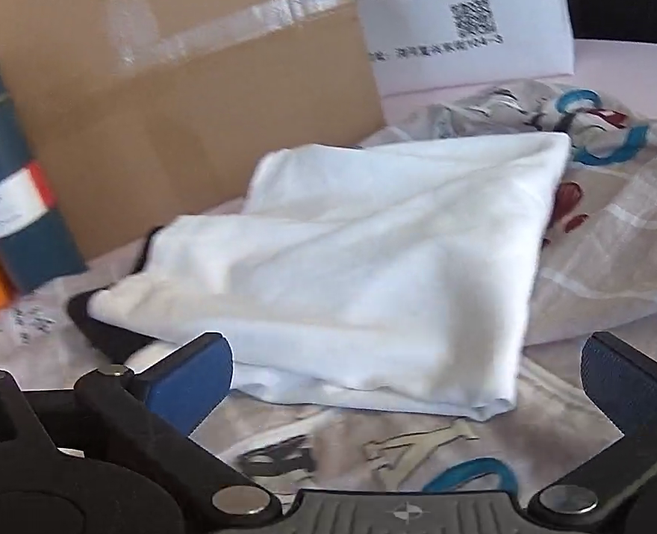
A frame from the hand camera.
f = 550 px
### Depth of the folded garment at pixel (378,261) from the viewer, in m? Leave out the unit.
0.266

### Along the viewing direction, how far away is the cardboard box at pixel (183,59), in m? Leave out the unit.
0.454

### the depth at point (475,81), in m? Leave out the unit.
0.604

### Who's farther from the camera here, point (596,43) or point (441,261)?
point (596,43)

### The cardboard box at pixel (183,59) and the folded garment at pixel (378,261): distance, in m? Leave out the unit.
0.300

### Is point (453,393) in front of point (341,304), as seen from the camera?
Yes.

